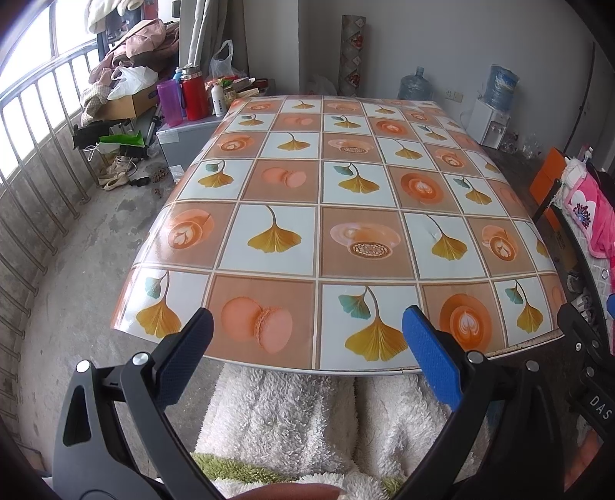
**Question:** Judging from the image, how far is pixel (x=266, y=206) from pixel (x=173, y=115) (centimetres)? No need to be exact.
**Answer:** 67 cm or so.

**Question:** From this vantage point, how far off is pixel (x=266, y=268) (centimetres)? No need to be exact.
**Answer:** Close to 22 cm.

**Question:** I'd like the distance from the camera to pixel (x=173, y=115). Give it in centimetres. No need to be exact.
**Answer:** 62 cm, roughly.

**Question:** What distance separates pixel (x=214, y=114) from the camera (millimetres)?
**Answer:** Its depth is about 669 mm.

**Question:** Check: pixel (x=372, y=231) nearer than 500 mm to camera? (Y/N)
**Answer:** Y

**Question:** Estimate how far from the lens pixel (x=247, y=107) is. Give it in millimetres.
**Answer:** It's 499 mm away.

